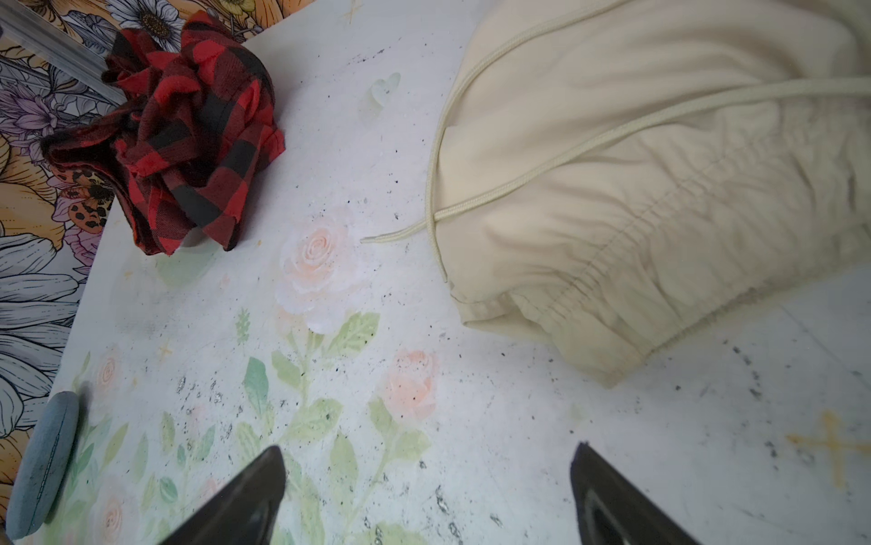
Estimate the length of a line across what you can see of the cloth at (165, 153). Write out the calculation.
Real span ≈ 20.0 cm
Edge pixels: (124, 212), (241, 46)
Apparent span = √((241 - 124)² + (212 - 46)²) = 203 px
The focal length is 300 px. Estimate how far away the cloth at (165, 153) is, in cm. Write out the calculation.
Distance = focal length · real span / apparent span = 300 · 20.0 / 203 = 29.6 cm
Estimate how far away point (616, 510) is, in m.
0.071
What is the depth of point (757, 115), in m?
0.119
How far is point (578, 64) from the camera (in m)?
0.147
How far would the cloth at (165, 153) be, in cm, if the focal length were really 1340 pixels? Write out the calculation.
Distance = focal length · real span / apparent span = 1340 · 20.0 / 203 = 132.0 cm
